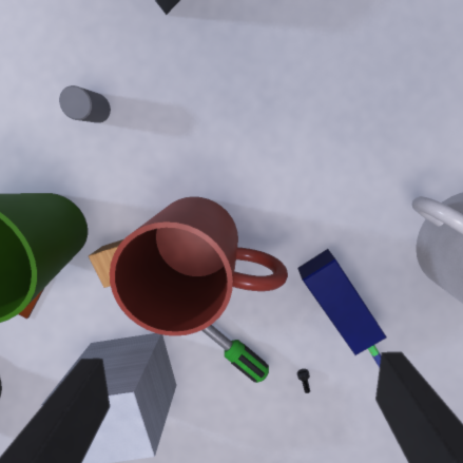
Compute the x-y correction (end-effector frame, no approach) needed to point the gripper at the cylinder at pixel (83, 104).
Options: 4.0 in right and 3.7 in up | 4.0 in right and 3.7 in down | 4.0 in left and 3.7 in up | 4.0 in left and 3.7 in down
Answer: 4.0 in left and 3.7 in up
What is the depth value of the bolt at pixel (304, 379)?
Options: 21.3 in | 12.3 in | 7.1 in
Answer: 12.3 in
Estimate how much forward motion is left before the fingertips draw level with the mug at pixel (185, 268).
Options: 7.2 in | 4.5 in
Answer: 7.2 in
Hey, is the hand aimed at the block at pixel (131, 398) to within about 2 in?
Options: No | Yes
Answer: No
